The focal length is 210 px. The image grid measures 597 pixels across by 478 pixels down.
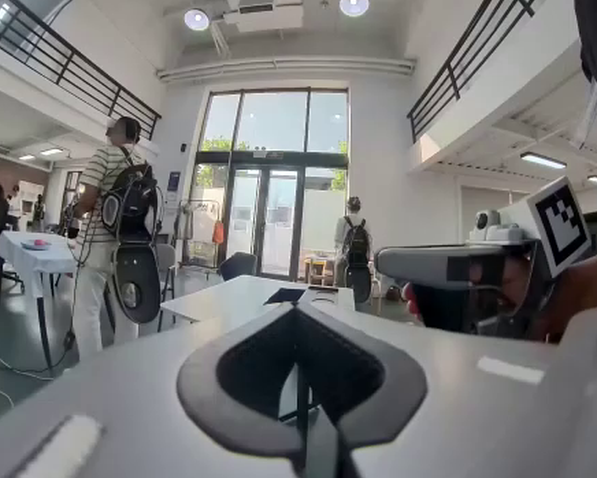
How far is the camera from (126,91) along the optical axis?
2872 mm

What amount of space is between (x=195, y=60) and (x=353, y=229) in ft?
18.828

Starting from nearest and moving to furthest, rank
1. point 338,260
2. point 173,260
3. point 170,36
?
point 173,260 < point 338,260 < point 170,36

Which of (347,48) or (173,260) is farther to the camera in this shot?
(347,48)

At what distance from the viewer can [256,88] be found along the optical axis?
4.221 meters

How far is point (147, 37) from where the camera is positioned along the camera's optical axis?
2.711 m

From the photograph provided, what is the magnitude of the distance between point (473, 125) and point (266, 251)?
13.454 feet

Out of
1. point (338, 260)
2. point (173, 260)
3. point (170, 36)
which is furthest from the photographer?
point (170, 36)

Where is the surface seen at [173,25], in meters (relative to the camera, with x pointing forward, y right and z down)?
(2.960, -3.188, -5.175)

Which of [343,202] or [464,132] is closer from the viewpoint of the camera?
[464,132]

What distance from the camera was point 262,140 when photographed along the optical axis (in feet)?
14.003

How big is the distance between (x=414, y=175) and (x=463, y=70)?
224.7 centimetres

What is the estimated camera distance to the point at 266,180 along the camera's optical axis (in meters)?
4.262

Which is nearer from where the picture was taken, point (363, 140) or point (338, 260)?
point (338, 260)

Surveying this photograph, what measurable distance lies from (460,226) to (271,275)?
4.194m

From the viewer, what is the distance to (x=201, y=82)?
400.3 centimetres

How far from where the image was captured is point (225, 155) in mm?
4246

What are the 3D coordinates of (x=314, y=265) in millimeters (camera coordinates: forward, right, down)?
(3781, 285, 478)

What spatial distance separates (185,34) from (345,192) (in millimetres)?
5864

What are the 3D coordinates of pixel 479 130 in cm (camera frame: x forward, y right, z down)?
(187.7, 231.4, -126.0)

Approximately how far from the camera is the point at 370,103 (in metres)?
3.853

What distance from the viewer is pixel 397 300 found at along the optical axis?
3571mm

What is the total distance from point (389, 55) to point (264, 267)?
19.081 ft
